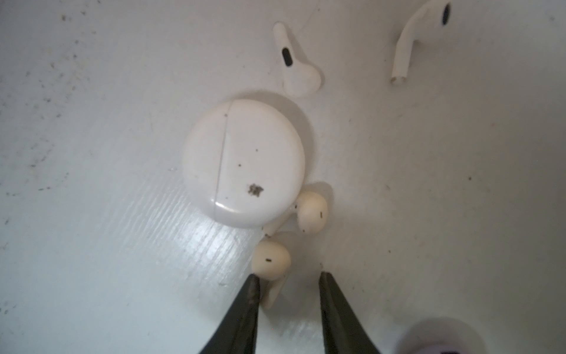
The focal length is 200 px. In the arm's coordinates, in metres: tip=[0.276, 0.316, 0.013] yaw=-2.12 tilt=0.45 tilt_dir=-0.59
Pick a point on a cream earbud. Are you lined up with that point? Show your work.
Cream earbud: at (423, 27)
Going straight down, the gripper lands at: (288, 280)
Offset right in the image ≈ 0.057 m
Offset up in the image ≈ 0.108 m
Image right, in the arm's axes = (cos(yaw), sin(yaw)) = (cos(-2.12), sin(-2.12)) = (-0.522, -0.853)
Image up, in the arm's axes = (-sin(yaw), cos(yaw)) = (0.853, -0.522)
Move = offset right × image right + offset up × image up = 0.057 × (-0.522, -0.853) + 0.108 × (0.853, -0.522) = (0.062, -0.105) m
New position = tip + move = (0.276, 0.316) + (0.062, -0.105) = (0.338, 0.211) m
Length of the move = √(0.062² + (-0.105)²) = 0.122 m
Lined up (within 0.02 m)? 0.122 ≥ 0.02, so no
